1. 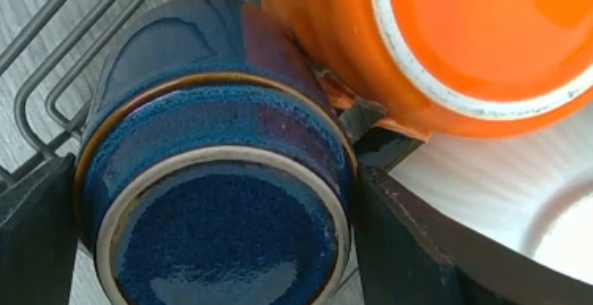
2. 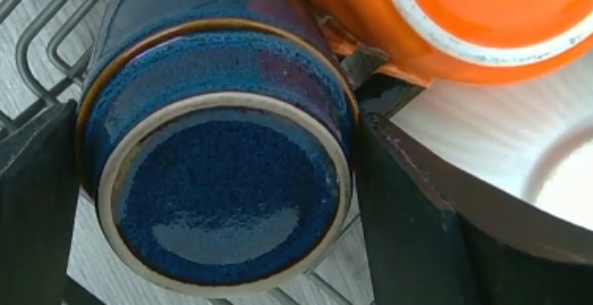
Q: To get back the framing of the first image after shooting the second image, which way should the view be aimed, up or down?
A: up
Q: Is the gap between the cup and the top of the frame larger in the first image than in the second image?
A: yes
